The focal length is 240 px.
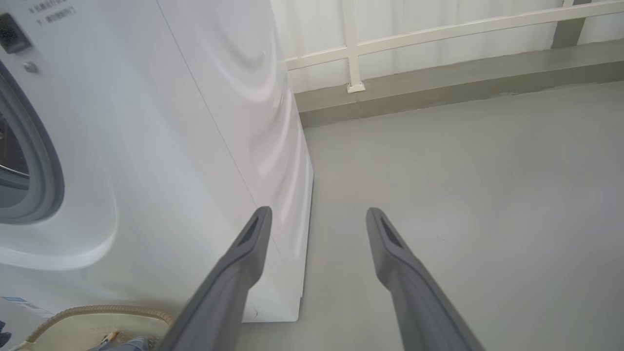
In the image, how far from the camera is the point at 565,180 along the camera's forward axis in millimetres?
534

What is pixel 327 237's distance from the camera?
56.5 cm

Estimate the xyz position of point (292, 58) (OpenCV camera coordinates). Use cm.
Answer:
(-8.3, -59.1, 104.5)

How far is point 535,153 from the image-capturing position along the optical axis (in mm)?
620

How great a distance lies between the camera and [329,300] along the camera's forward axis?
45.2cm

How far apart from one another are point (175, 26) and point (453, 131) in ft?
2.723

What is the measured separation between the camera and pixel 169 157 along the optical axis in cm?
19.0

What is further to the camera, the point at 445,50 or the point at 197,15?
the point at 445,50

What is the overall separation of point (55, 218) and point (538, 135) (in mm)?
1073

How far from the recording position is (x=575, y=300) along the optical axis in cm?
35.8

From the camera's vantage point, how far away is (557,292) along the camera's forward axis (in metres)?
0.373

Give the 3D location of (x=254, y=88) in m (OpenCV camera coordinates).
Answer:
(-0.079, -0.147, 0.334)

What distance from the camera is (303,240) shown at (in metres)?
0.522

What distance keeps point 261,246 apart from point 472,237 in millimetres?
530

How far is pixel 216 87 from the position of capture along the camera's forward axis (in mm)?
232

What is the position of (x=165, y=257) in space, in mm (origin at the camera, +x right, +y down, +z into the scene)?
(-175, 76, 284)

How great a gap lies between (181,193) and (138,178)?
37 millimetres

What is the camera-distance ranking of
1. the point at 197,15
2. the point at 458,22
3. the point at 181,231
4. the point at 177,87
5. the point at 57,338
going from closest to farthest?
1. the point at 177,87
2. the point at 197,15
3. the point at 181,231
4. the point at 57,338
5. the point at 458,22

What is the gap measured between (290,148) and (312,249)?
0.232 meters

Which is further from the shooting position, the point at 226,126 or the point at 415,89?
the point at 415,89

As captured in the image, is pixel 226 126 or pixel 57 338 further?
pixel 57 338

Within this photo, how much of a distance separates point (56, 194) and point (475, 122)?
3.356ft

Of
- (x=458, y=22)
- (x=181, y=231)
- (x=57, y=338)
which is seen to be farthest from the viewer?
(x=458, y=22)
